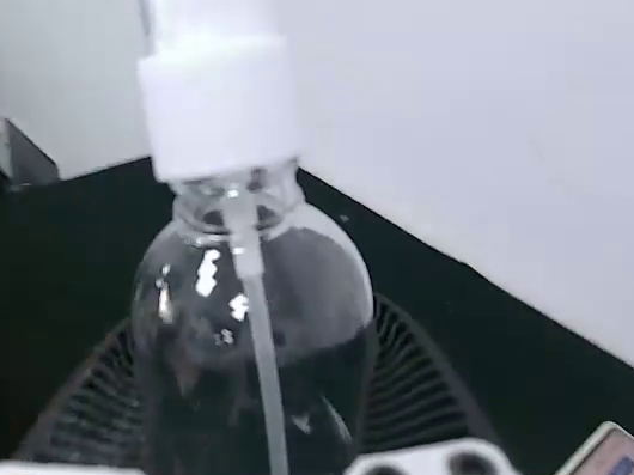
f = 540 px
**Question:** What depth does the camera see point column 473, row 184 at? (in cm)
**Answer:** About 44.2 cm from the camera.

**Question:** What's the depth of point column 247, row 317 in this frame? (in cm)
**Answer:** It's 9.4 cm away.

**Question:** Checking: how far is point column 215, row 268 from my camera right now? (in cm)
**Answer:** It's about 9.4 cm away.

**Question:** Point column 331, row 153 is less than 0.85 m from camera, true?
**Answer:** yes

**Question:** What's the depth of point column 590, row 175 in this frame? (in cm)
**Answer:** Maybe 38.2 cm.

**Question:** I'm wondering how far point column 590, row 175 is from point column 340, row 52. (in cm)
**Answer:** ~23.2 cm

